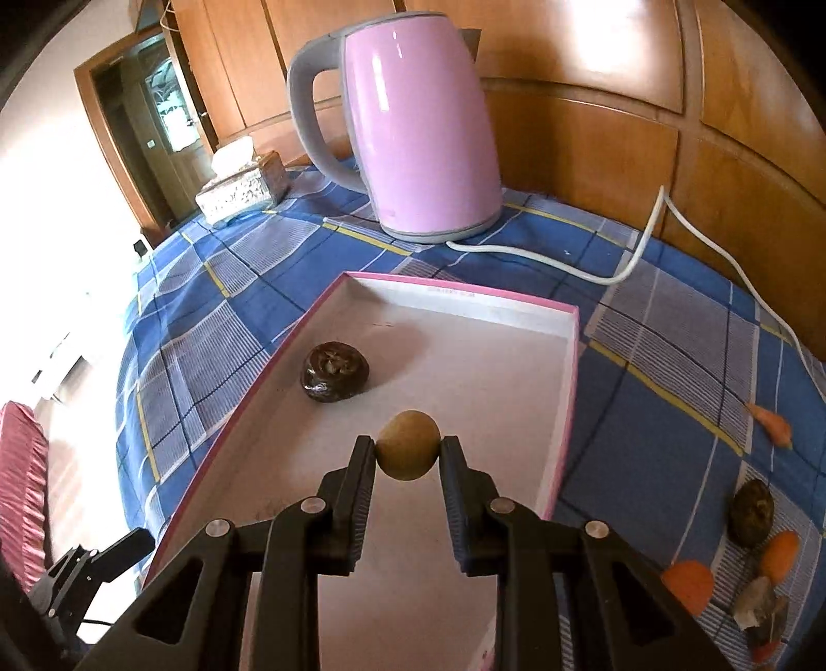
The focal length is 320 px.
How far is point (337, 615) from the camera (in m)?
0.122
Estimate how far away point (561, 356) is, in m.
0.192
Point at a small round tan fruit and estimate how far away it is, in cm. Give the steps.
Pixel: (408, 452)
Edges: (384, 473), (433, 419)
Span in the image = sqrt((433 - 384)**2 + (473 - 419)**2) = 73 px
Actual span ~ 2.8 cm
Depth = focal length * actual span / span in the image = 320 * 2.8 / 73 = 12.3 cm
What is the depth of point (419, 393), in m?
0.200
